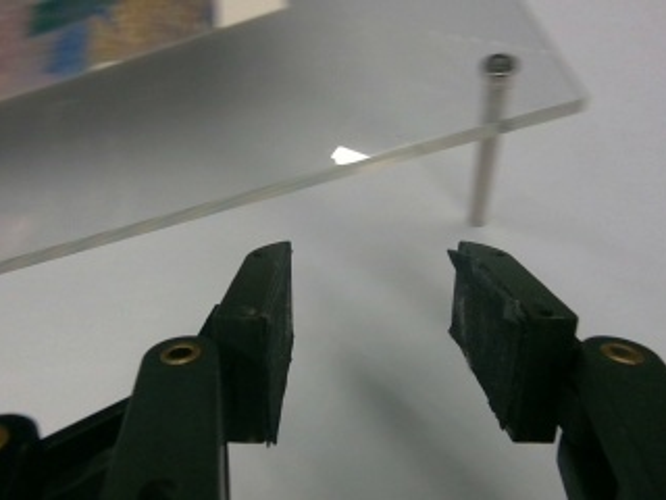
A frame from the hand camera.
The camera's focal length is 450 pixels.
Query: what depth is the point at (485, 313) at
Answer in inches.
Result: 3.3 inches
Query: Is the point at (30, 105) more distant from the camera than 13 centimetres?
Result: yes
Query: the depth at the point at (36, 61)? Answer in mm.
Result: 224 millimetres
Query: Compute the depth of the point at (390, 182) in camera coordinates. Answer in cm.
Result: 17.4 centimetres
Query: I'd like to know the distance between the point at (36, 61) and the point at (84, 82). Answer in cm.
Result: 3.4 centimetres
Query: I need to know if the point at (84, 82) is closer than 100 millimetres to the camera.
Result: no
